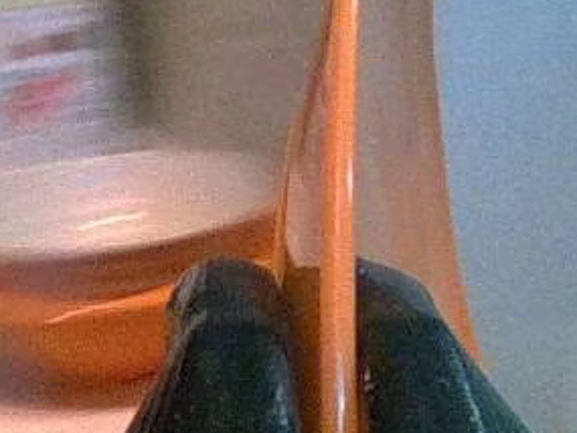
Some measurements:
distance from the spot at [187, 421] to the spot at [450, 255] in centimeters?
Answer: roughly 13.0 centimetres
distance from the spot at [71, 304] to the spot at [120, 280] in centimeters?
Answer: roughly 2.0 centimetres
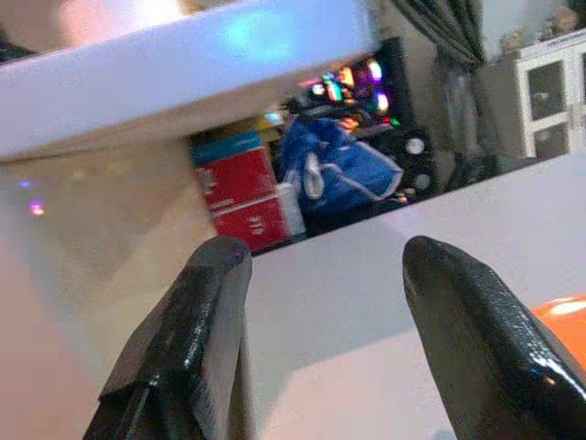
distance from the spot at [482, 292] to the spot at [283, 246] in centimeters?
Answer: roughly 75.1 centimetres
distance from the spot at [330, 356] to the blue bag @ [333, 173] in centimeters?
Answer: roughly 51.7 centimetres
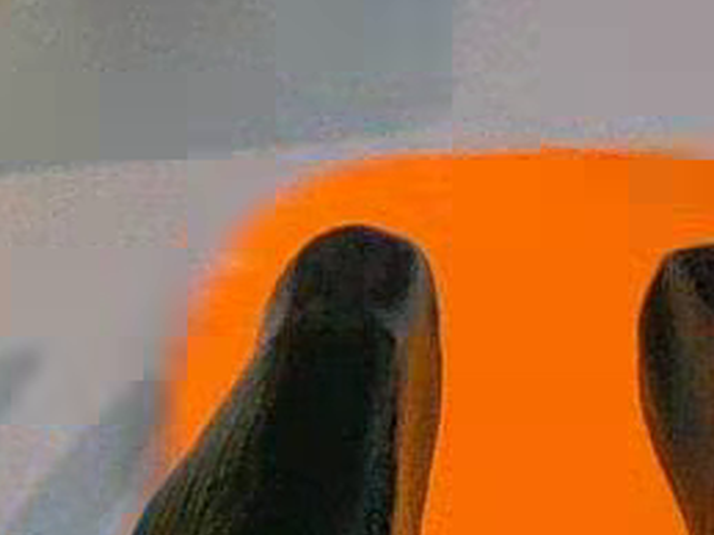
distance from the spot at [108, 365] to the spot at [28, 357] in centimeters?
Answer: roughly 3.0 centimetres
distance from the spot at [384, 246] to the spot at [130, 439] in centimeters?
Answer: roughly 24.7 centimetres
